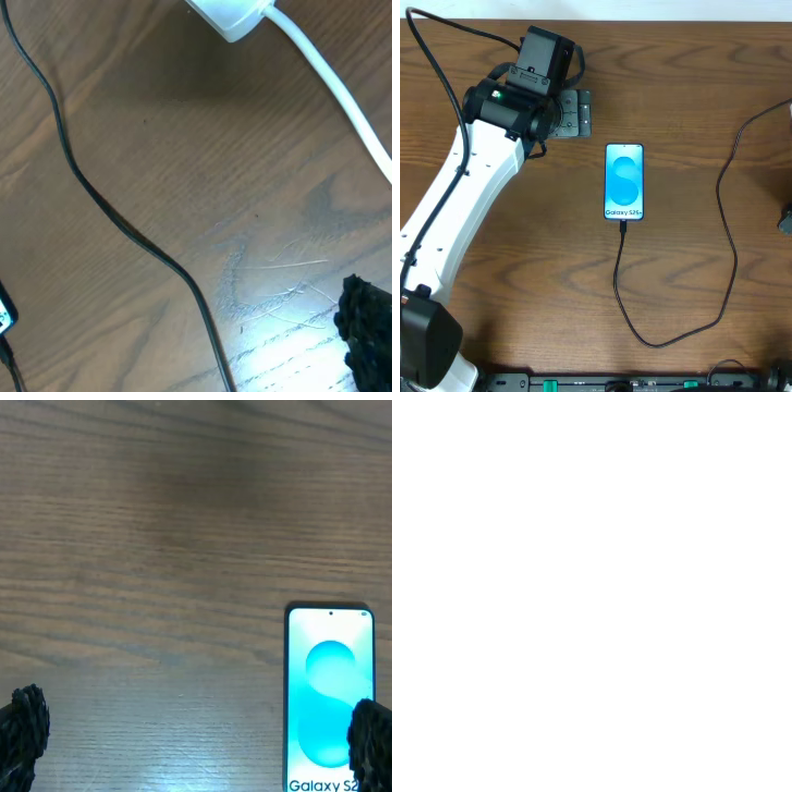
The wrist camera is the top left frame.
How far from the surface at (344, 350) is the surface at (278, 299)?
53 mm

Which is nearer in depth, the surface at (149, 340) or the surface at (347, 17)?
the surface at (347, 17)

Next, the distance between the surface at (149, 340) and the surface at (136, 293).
40 mm

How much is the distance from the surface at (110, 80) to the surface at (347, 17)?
184 mm

